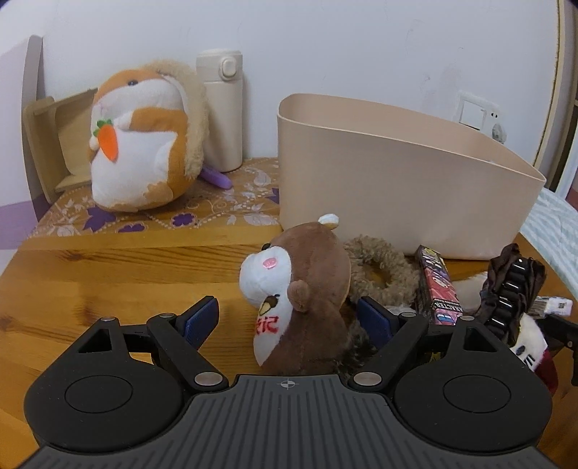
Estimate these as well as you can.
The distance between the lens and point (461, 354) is 0.06 m.
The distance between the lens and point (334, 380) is 0.06 m.
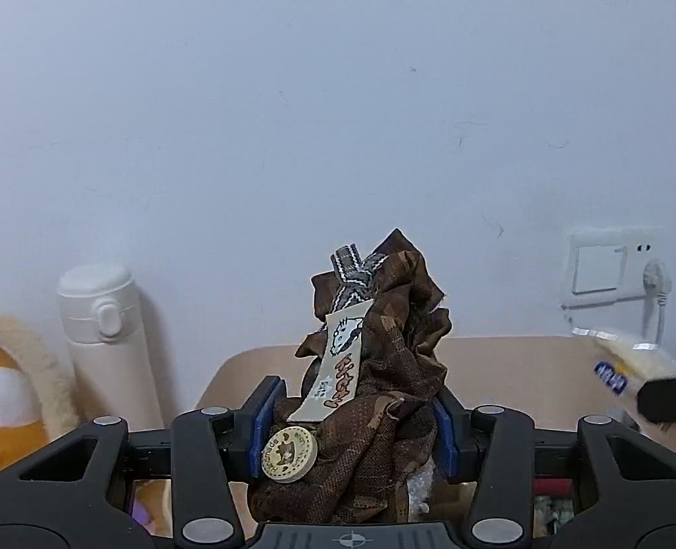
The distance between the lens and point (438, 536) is 0.06 m.
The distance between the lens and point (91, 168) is 0.36 m.
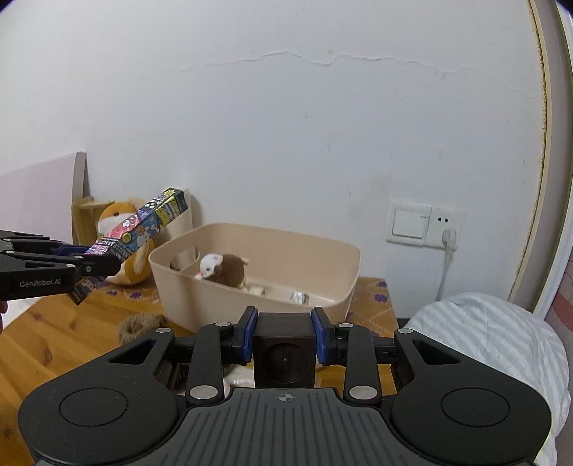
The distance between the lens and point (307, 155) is 0.52 m.
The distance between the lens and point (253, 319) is 0.11 m.
